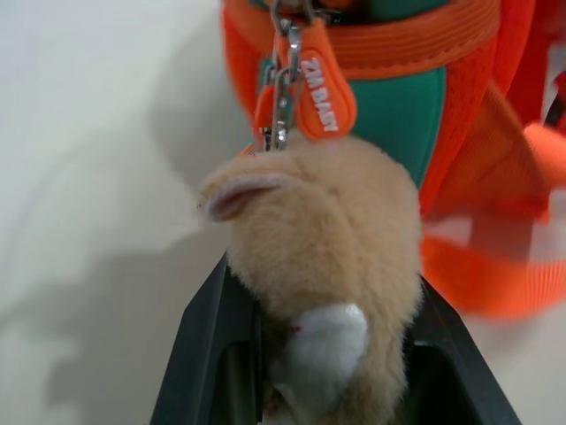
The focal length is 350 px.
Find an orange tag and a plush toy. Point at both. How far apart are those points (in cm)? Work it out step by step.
Orange tag: pixel (322, 94), depth ≈ 7.2 cm
Plush toy: pixel (328, 274), depth ≈ 5.8 cm
Gap across the image ≈ 3.5 cm
Depth gap = 7.2 − 5.8 = 1.4 cm
Straight-line distance = √(gap across the image² + depth gap²) = √(3.5² + 1.4²) = 3.8 cm
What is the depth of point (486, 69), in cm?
8.9
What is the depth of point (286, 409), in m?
0.065
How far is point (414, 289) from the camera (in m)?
0.063
